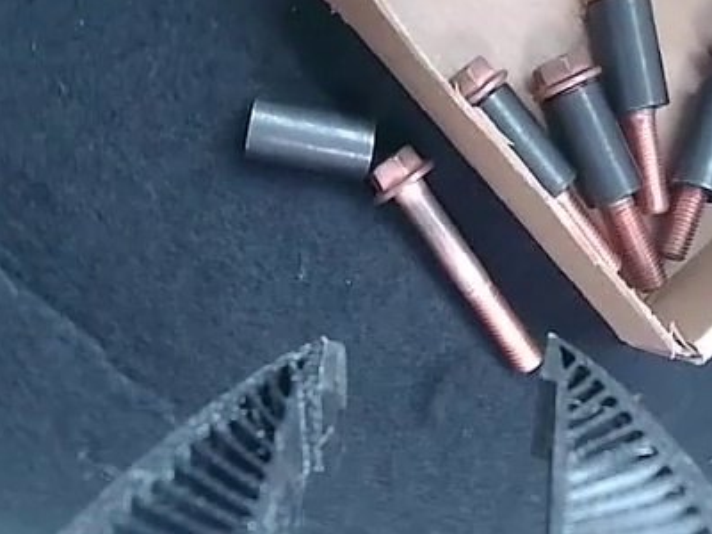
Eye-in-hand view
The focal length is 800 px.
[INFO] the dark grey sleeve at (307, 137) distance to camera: 22.0 centimeters.
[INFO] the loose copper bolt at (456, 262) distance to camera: 23.2 centimeters.
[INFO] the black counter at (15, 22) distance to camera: 22.6 centimeters.
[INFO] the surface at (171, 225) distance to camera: 23.0 centimeters.
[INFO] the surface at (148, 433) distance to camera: 22.9 centimeters.
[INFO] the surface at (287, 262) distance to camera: 23.4 centimeters.
